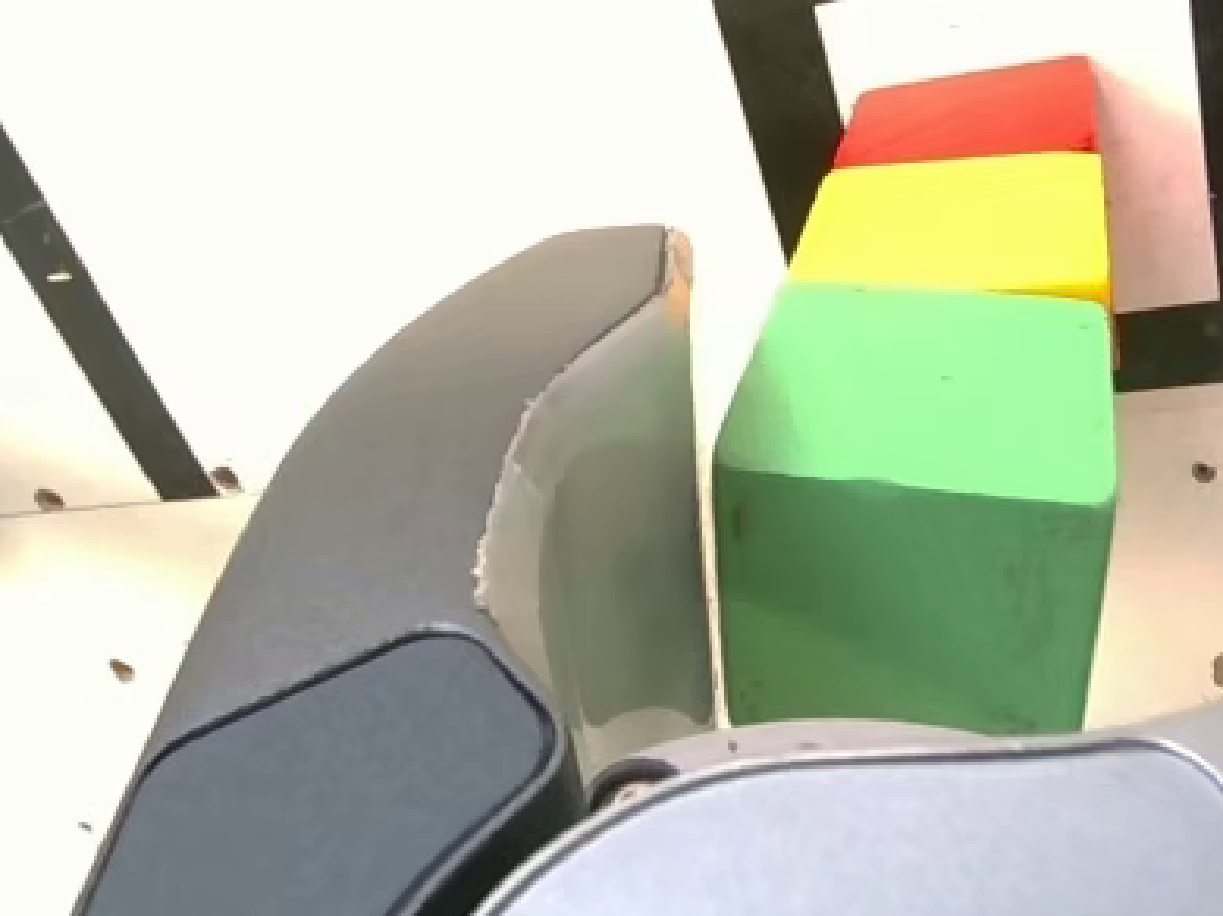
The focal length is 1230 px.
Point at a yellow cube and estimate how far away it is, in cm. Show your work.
Location: (1014, 224)
Endpoints: (812, 207), (1106, 231)
Apparent size = √((1106 - 812)² + (231 - 207)²) = 295 px
Actual size ≈ 3.9 cm
Depth = focal length × actual size / apparent size = 1230 × 3.9 / 295 = 16.3 cm
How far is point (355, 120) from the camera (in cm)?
25.5
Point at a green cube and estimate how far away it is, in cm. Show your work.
Location: (973, 610)
Endpoints: (717, 498), (1112, 518)
Apparent size = √((1112 - 717)² + (518 - 498)²) = 396 px
Actual size ≈ 3.4 cm
Depth = focal length × actual size / apparent size = 1230 × 3.4 / 396 = 10.6 cm
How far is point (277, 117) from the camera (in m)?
0.26
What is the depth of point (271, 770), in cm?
6.6
